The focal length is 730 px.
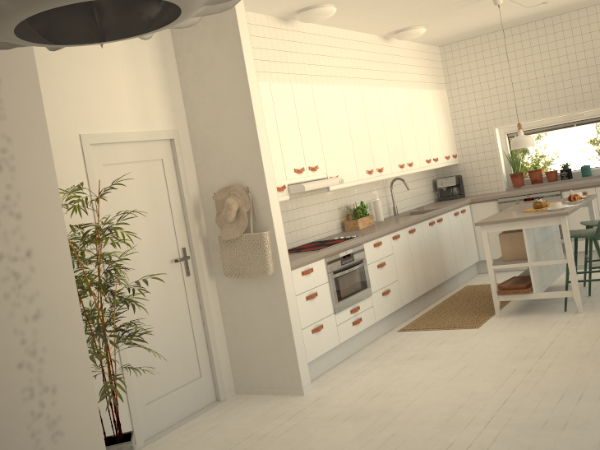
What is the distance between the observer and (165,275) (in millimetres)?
5096

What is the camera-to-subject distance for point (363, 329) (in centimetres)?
624

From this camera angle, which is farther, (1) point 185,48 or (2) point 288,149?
(2) point 288,149

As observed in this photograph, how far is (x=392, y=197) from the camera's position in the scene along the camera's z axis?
27.0 feet

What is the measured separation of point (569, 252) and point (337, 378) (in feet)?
7.50

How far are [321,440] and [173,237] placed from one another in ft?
5.93

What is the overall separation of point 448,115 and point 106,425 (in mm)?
6396

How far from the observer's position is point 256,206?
17.1 feet

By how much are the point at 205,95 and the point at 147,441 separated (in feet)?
8.02

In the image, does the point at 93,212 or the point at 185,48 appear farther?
the point at 185,48

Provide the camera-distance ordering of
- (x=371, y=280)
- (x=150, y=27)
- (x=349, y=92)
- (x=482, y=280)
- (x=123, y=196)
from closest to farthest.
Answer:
(x=150, y=27) < (x=123, y=196) < (x=371, y=280) < (x=349, y=92) < (x=482, y=280)

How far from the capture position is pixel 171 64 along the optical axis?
17.6ft

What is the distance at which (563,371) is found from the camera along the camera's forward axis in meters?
4.82

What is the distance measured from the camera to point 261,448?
431cm

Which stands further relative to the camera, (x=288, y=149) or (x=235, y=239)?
(x=288, y=149)

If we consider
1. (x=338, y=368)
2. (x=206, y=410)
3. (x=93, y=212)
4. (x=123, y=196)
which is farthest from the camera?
(x=338, y=368)

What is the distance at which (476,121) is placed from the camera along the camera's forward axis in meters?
9.34

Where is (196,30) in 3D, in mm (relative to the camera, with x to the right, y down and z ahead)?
(-756, -1422, 5267)

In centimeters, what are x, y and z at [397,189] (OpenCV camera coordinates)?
(113, -41, 857)

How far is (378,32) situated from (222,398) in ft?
13.9

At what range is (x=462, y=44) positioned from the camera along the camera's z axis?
30.5ft

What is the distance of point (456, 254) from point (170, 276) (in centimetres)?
420

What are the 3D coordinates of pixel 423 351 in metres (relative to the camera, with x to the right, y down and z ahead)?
(0.98, 1.00, 5.87)
